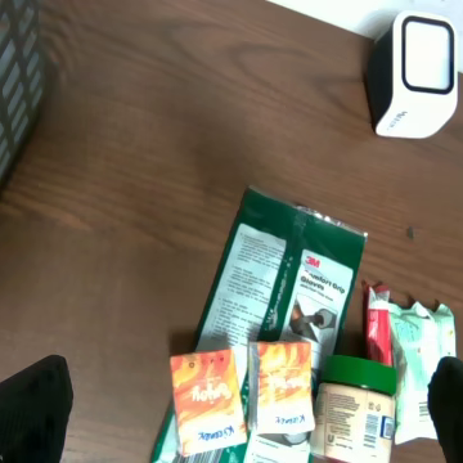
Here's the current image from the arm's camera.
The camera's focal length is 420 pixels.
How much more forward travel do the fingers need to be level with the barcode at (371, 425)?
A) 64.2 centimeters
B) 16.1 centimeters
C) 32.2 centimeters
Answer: B) 16.1 centimeters
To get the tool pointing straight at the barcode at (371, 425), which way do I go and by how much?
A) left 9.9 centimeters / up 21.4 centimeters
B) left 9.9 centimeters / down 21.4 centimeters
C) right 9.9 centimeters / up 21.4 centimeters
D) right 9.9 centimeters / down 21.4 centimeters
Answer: D) right 9.9 centimeters / down 21.4 centimeters
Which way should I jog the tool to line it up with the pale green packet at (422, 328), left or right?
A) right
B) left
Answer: A) right
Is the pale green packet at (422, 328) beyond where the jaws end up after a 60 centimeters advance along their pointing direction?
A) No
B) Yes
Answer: A) No
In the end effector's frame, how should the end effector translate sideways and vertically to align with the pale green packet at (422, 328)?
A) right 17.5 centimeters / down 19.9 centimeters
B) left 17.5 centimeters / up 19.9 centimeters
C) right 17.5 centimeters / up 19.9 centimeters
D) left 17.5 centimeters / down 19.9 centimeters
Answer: A) right 17.5 centimeters / down 19.9 centimeters
